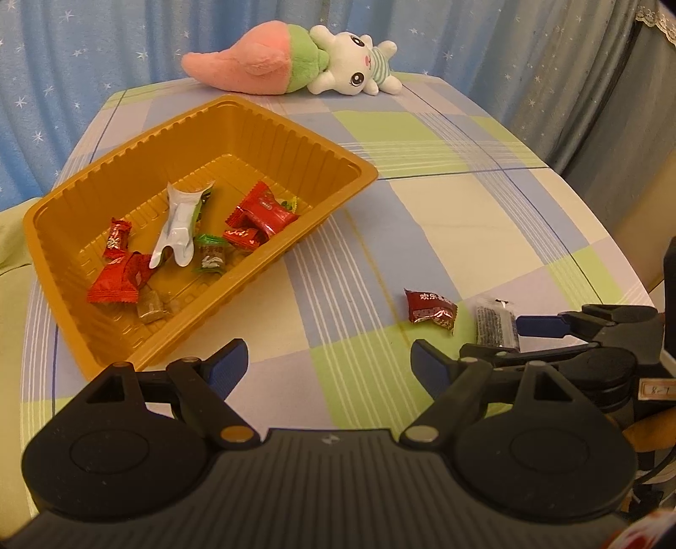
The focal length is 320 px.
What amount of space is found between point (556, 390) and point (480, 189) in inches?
14.77

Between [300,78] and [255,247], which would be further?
[300,78]

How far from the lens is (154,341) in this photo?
0.152 meters

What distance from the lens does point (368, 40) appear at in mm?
469

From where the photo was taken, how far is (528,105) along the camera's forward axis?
3.264 ft

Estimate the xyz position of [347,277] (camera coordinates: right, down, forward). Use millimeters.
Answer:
(15, 8, 275)

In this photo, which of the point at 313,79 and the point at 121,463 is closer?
the point at 121,463

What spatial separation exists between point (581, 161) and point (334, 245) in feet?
4.598

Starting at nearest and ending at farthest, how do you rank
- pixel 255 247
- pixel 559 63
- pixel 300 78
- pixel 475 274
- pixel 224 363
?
pixel 224 363
pixel 255 247
pixel 475 274
pixel 300 78
pixel 559 63

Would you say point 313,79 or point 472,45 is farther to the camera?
point 472,45

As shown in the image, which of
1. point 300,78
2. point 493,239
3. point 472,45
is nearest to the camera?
point 493,239

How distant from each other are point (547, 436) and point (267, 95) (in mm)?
562

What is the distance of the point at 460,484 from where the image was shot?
0.145ft

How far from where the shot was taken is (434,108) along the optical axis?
0.535 metres

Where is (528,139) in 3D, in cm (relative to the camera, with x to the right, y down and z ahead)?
(87.8, -56.5, 110.8)

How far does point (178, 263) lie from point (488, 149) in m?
0.499

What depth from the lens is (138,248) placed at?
0.845 ft

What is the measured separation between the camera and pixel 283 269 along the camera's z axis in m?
0.271

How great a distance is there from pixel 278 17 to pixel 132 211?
53.1cm

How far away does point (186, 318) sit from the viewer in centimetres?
16.3

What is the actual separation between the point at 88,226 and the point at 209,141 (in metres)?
0.167

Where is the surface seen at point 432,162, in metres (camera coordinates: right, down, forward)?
(0.142, -0.146, 0.406)

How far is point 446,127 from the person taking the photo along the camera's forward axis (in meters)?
0.487
